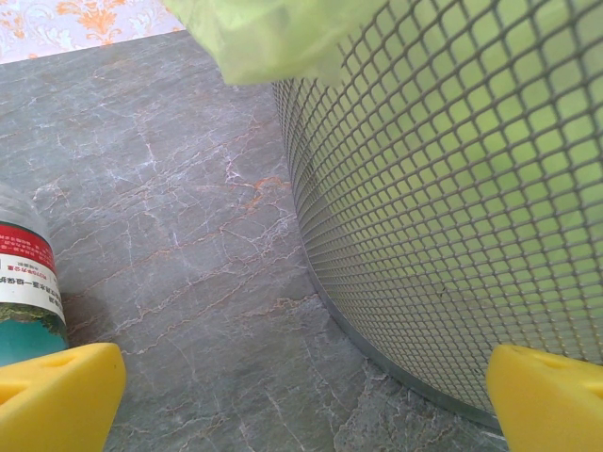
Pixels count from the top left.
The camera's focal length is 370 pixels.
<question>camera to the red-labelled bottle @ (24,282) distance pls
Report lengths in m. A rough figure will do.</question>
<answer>0.14 meters</answer>
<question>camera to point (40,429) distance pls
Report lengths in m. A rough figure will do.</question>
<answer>0.07 meters</answer>
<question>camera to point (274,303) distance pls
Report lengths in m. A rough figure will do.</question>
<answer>0.18 meters</answer>
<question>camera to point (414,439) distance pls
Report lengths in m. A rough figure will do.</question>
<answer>0.14 meters</answer>
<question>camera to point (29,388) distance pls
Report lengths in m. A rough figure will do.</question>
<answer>0.07 meters</answer>
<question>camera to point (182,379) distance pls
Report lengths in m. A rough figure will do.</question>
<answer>0.16 meters</answer>
